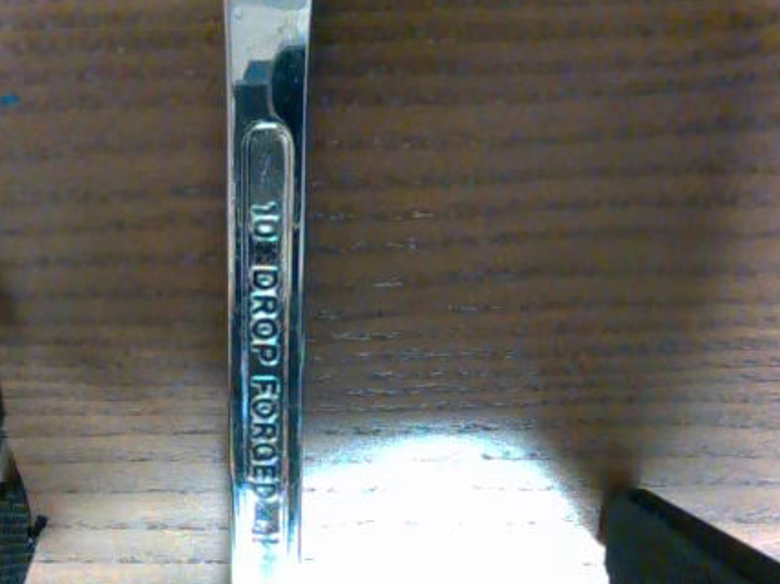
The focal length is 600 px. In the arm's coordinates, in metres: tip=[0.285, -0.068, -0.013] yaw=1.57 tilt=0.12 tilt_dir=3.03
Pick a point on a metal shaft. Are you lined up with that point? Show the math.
Metal shaft: pixel (273, 526)
Spot straight below the gripper: (315, 519)
Gap right in the picture ~ -0.006 m
Gap up in the picture ~ 0.004 m
Picture right, in the arm's axes = (cos(yaw), sin(yaw)) = (cos(1.57), sin(1.57)) = (0.001, 1.000)
Picture up, in the arm's axes = (-sin(yaw), cos(yaw)) = (-1.000, 0.001)
Move = gap right * picture right + gap up * picture up = -0.006 * (0.001, 1.000) + 0.004 * (-1.000, 0.001) = (-0.004, -0.006) m
Goal = tip + move = (0.285, -0.068) + (-0.004, -0.006) = (0.281, -0.074) m
Length of the move = sqrt((-0.004)**2 + (-0.006)**2) = 0.007 m
Lined up (within 0.02 m)? 0.007 < 0.02, so yes
